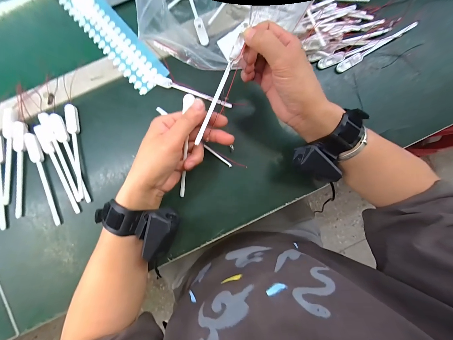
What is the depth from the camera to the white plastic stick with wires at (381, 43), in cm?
32.5
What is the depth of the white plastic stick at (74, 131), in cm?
30.7
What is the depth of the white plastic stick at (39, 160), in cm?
30.0
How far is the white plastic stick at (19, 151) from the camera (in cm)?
30.1
